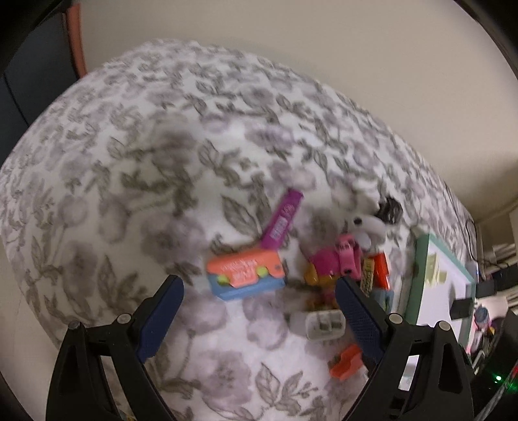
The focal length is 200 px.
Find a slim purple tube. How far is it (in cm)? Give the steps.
Position in the image: (281, 220)
Opposite edges: (272, 215), (290, 223)
Apparent size = sqrt((290 - 272)^2 + (223 - 215)^2) = 20 px
Real size ≈ 2.2 cm
Distance from the camera = focal length * real size / apparent size = 200 * 2.2 / 20 = 22.0 cm
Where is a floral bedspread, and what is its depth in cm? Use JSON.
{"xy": [162, 164], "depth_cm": 22.4}
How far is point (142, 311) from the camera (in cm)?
7.2
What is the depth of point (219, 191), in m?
0.226
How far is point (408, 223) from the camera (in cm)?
27.4
